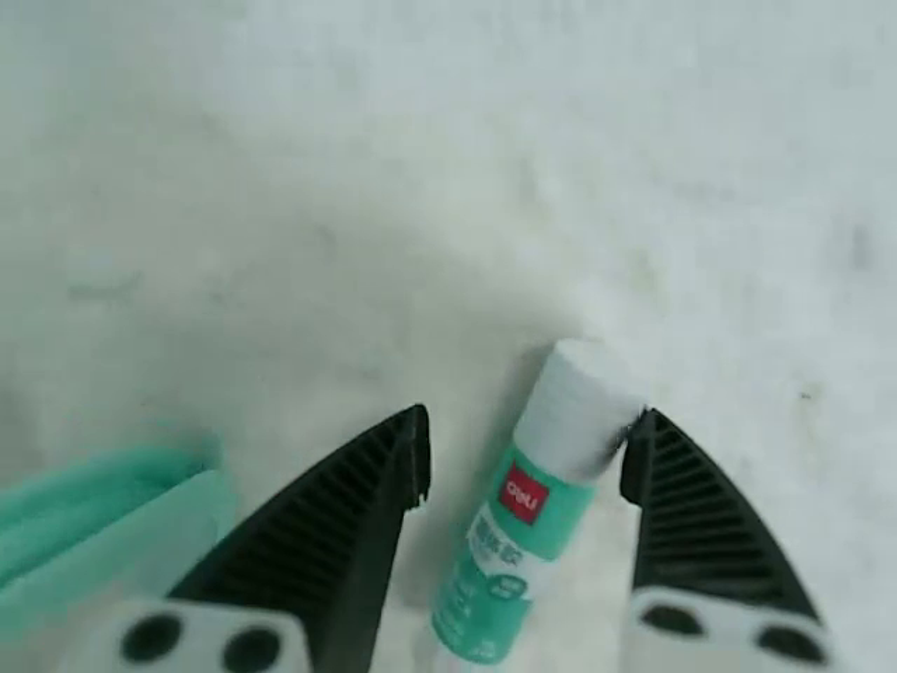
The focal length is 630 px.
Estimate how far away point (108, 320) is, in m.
0.150
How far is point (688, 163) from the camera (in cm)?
12.9
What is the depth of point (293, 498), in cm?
10.0
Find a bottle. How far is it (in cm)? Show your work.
Pixel: (580, 410)
Endpoints: (490, 495), (571, 536)
Span in the image = √((571 - 490)² + (536 - 495)²) = 91 px
Actual span ≈ 2.0 cm
Depth = focal length · actual span / span in the image = 630 · 2.0 / 91 = 13.8 cm
